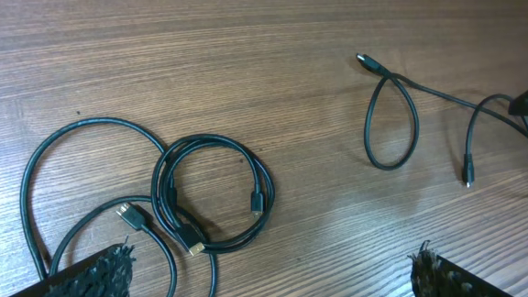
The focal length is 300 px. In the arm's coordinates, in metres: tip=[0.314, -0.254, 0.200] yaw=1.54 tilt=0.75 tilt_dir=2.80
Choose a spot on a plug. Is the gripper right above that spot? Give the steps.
Plug: at (468, 177)
Where the gripper would land: (216, 243)
Offset right in the image: about 0.333 m
Offset up in the image: about 0.086 m
Image right, in the arm's axes = (cos(yaw), sin(yaw)) = (cos(1.54), sin(1.54)) = (0.031, 1.000)
Image up, in the arm's axes = (-sin(yaw), cos(yaw)) = (-1.000, 0.031)
Move = offset right * image right + offset up * image up = 0.333 * (0.031, 1.000) + 0.086 * (-1.000, 0.031) = (-0.076, 0.336) m
Goal = tip + move = (0.314, -0.254) + (-0.076, 0.336) = (0.238, 0.082) m
Length of the move = sqrt((-0.076)^2 + 0.336^2) = 0.344 m
Lined up (within 0.02 m)? 0.344 >= 0.02, so no
